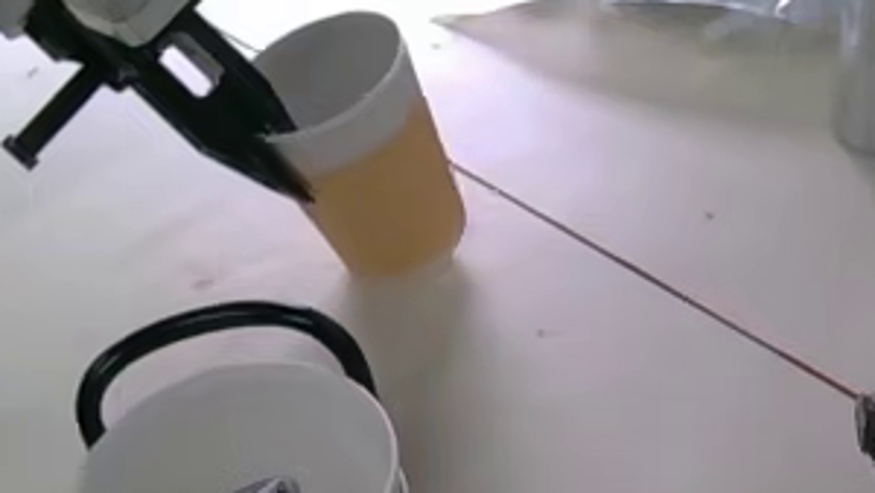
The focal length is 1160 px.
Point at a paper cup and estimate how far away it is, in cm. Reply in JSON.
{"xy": [386, 205], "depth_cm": 42.7}
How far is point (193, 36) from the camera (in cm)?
36.0
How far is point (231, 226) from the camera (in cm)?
48.8
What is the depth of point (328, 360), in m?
0.414
